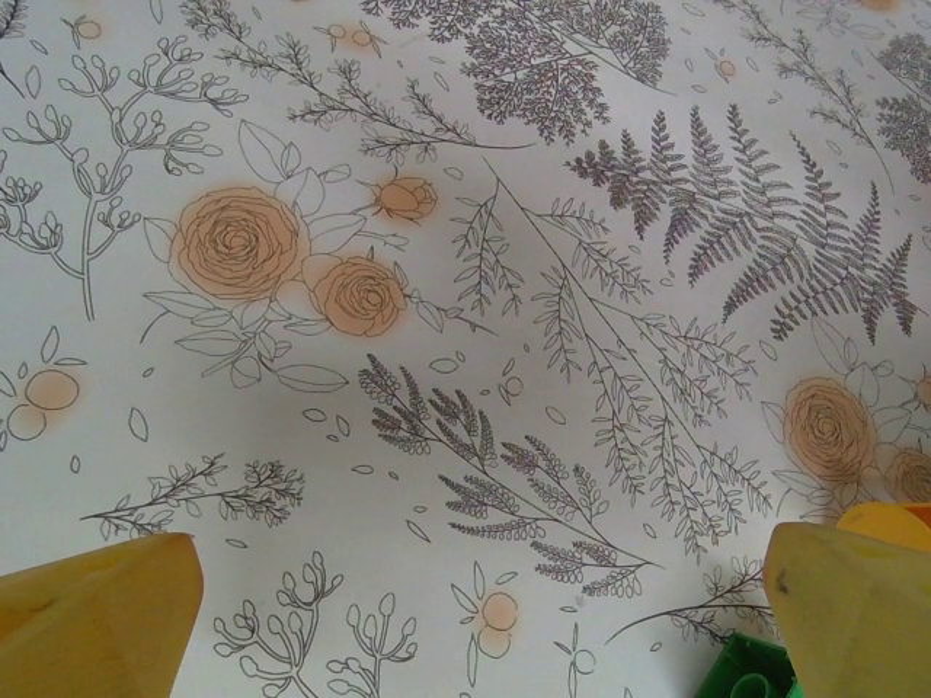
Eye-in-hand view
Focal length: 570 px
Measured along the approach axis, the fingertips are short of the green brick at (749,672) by 4.0 centimeters.
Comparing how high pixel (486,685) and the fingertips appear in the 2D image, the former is lower.
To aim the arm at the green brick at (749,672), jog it 8.2 centimeters to the right and 8.8 centimeters down.
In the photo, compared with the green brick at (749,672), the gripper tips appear higher.
